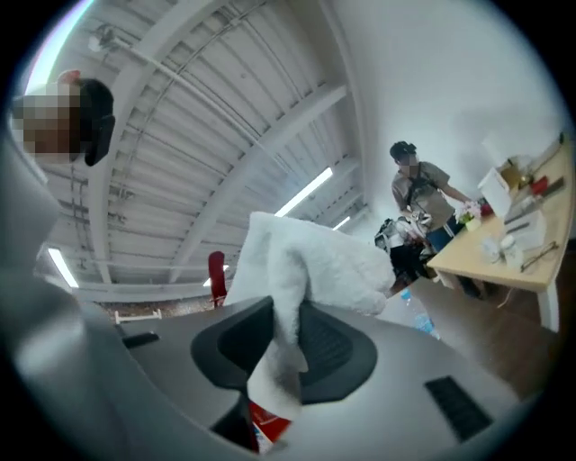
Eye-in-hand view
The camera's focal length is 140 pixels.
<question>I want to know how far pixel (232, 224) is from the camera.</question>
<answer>2.93m</answer>
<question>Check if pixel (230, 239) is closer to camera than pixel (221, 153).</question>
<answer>no</answer>
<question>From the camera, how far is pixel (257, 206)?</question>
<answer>2.89m</answer>
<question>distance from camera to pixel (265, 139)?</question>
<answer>1.63m</answer>
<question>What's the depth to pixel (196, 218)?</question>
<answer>2.24m</answer>
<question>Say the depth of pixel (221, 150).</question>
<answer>1.58m</answer>
